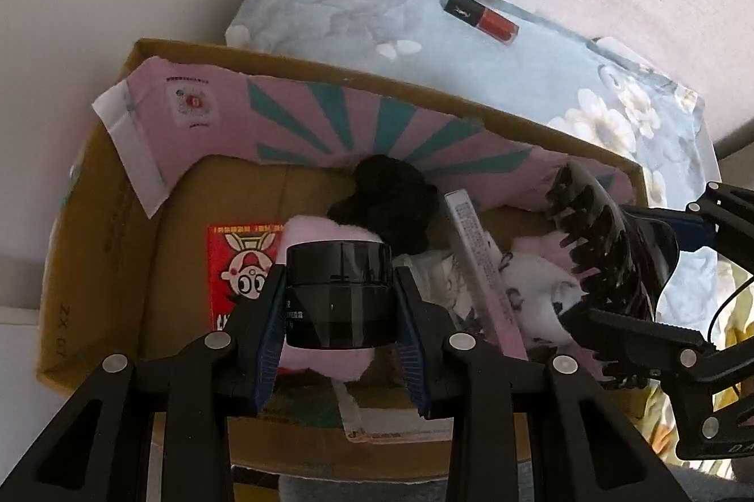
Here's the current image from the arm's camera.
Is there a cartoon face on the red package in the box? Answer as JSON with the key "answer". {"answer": "yes"}
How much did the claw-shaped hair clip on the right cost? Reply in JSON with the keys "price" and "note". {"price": null, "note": "The price can't be told from the photo."}
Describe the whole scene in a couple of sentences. A robot gripper holds a dark jar above an open cardboard box containing a red package with a cartoon face, a fluffy pink item and other small things. Another gripper on the right holds a large dark hair claw clip. Behind the box is a light blue fabric with a floral pattern.
The small black jar at (338, 295) less wide than 2 centimetres? no
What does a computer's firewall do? Filters network traffic to block unwanted connections.
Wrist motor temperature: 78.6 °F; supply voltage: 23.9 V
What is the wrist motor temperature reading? The wrist motor temperature reads 78.6 °F.
